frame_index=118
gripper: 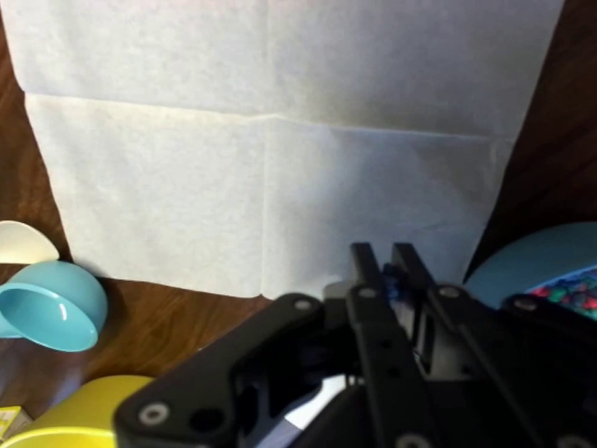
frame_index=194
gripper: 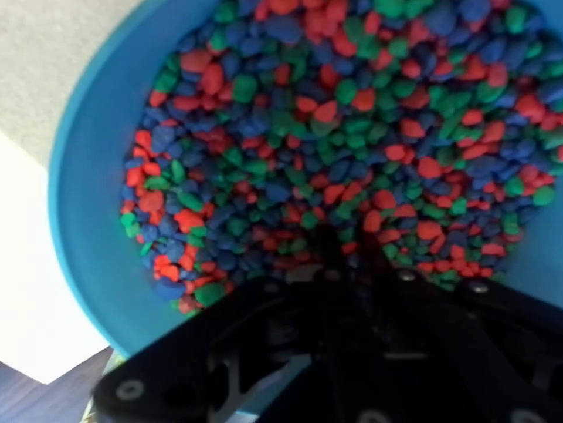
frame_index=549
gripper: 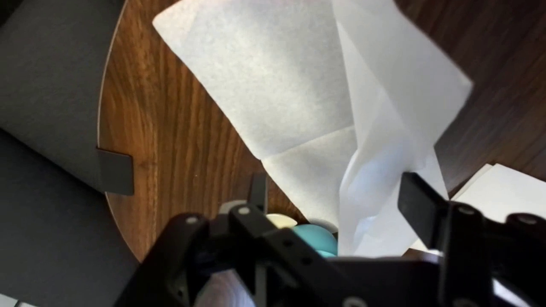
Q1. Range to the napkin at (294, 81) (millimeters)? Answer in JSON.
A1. {"value_mm": 198}

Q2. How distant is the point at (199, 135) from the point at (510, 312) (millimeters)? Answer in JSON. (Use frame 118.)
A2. {"value_mm": 167}

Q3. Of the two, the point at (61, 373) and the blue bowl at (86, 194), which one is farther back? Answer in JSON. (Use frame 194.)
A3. {"value": "point at (61, 373)"}

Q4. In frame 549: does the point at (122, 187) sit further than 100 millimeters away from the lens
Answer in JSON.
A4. {"value": true}

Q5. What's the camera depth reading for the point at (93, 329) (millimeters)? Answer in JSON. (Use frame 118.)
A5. {"value_mm": 264}

